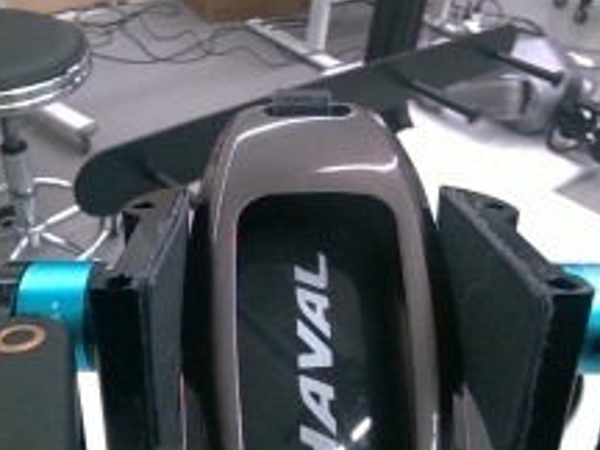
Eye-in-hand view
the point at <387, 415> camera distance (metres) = 0.089
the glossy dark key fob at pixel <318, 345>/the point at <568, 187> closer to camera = glossy dark key fob at pixel <318, 345>
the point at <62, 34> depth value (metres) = 1.005
